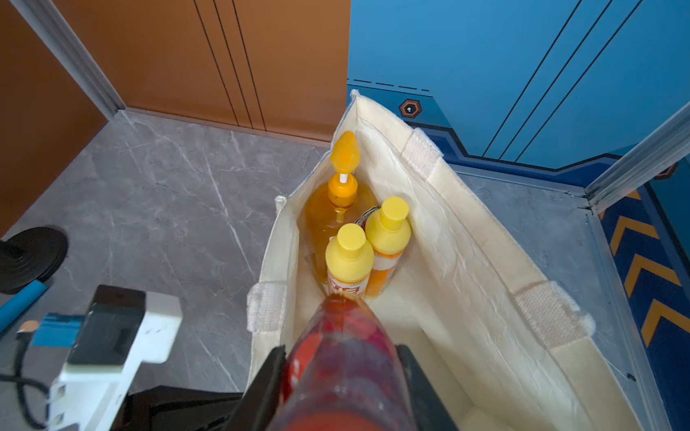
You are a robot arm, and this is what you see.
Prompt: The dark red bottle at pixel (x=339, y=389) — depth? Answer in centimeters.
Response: 6.7 cm

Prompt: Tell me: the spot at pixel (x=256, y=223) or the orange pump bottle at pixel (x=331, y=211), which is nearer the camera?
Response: the orange pump bottle at pixel (x=331, y=211)

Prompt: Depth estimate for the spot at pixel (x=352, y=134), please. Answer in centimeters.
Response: 30.4 cm

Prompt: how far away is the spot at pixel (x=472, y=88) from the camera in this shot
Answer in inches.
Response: 19.9 in

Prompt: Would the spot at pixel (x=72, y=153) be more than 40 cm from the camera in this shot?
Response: yes

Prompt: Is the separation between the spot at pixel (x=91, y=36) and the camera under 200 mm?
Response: no

